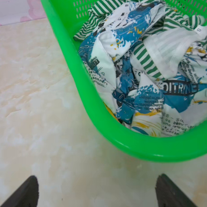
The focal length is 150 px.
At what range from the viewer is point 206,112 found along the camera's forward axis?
0.187m

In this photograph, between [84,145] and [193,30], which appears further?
[193,30]

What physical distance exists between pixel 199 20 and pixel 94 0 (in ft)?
0.709

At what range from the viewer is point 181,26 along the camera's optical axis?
8.93 inches

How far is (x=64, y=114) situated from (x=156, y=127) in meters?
0.135

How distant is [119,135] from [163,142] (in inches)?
1.21

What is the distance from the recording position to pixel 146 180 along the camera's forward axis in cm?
18.2

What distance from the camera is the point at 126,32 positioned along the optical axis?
18.0 centimetres

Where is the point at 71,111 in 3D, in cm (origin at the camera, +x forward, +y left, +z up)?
(23.6, 5.1, -1.2)

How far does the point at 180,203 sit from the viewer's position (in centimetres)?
7.3

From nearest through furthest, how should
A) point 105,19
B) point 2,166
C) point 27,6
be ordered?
point 2,166 → point 105,19 → point 27,6

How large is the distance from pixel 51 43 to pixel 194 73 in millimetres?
281

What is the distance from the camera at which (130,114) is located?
178mm

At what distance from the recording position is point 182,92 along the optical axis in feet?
0.670

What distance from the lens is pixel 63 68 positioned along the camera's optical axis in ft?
0.941

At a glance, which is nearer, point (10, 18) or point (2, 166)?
point (2, 166)

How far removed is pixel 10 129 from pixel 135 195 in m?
0.197

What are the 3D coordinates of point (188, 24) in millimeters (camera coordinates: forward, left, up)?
(247, -138, 121)

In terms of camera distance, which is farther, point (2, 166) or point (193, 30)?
point (193, 30)

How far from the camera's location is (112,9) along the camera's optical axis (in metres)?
0.304

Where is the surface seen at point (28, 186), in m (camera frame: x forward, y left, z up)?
(0.082, 0.041, -0.043)

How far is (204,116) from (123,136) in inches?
5.00

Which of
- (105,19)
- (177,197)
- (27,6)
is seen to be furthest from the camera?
(27,6)
